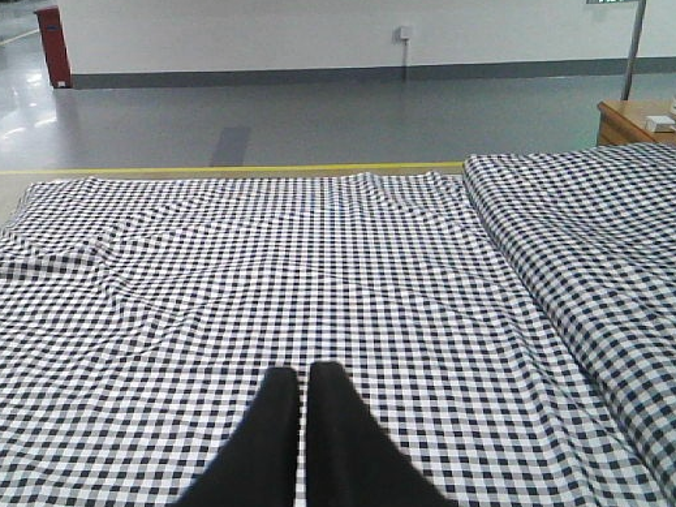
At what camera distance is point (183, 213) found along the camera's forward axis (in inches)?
52.27

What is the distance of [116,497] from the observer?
2.201 feet

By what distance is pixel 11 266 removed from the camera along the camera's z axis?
3.575ft

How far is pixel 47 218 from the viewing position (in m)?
1.307

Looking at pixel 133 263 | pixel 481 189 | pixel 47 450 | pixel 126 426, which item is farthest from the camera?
pixel 481 189

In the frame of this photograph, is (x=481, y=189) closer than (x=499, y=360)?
No

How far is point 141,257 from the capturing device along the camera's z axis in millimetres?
1145

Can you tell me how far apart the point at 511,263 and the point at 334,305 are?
0.320 meters

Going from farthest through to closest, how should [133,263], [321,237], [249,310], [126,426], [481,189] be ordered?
[481,189]
[321,237]
[133,263]
[249,310]
[126,426]

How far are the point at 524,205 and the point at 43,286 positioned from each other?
859 mm

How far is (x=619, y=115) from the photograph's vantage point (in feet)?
6.374

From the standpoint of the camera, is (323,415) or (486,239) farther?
(486,239)

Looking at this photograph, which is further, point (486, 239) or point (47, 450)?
point (486, 239)

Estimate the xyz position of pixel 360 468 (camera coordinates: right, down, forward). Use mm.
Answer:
(3, 27, 82)

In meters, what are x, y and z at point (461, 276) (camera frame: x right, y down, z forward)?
(0.204, 0.039, 1.078)

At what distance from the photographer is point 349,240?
1207 mm

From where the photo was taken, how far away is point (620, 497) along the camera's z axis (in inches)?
26.43

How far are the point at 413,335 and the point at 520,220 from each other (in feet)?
1.168

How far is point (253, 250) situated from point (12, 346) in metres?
0.436

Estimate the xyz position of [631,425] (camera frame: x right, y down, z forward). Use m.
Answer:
(0.316, 0.186, 0.723)

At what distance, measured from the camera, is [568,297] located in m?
0.921

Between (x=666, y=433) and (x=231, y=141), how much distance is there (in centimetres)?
304.8

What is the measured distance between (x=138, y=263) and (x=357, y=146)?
2358 mm
